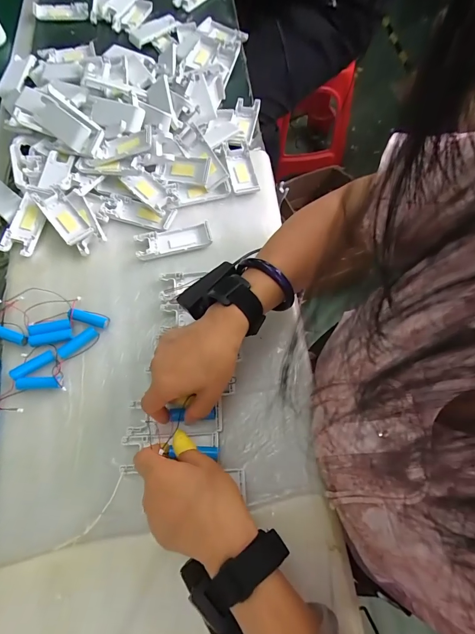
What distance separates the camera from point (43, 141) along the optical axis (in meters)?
0.523

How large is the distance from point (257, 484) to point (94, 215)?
41.7cm

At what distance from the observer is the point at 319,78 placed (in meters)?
1.080

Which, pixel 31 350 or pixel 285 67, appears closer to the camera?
pixel 31 350

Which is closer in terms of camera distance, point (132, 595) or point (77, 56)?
point (132, 595)

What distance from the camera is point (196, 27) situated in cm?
68.4

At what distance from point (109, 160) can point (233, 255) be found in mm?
231

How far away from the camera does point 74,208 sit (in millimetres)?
480

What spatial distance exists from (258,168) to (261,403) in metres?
0.355

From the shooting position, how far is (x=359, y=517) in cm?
26.9

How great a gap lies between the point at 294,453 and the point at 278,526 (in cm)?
7.2

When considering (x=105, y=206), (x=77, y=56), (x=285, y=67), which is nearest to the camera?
(x=105, y=206)

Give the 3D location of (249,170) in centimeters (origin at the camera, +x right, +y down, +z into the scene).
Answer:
(1.9, -22.0, 52.5)

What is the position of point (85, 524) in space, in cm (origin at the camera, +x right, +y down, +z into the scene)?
(-15.6, 21.3, 32.8)

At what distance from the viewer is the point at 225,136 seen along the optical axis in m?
0.543

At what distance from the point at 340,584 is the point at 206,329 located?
0.269 m

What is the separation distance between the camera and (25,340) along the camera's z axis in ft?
1.339

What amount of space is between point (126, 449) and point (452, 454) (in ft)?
0.995

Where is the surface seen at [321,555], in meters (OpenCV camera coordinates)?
(0.082, 0.231, 0.308)

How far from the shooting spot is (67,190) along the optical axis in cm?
49.0

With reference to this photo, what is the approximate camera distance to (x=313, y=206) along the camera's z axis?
0.379 metres

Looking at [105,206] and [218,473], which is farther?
[105,206]

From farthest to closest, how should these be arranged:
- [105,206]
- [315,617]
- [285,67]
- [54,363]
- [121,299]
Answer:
[285,67]
[105,206]
[121,299]
[54,363]
[315,617]
